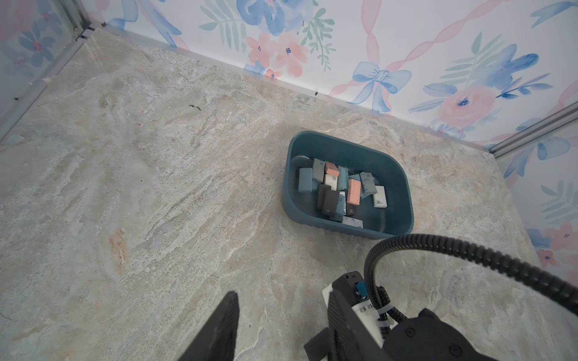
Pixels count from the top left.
[request] Going to the pink eraser at (354, 189) and then back again, does the gripper move rightward first, in the camera's view? Return JSON.
[reply] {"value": "yes"}
[request] If the gripper slid straight sideways into the pink eraser at (354, 189), which side of the pink eraser at (354, 189), as the camera sees it, would take the hit, right or left? Return JSON.
[reply] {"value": "left"}
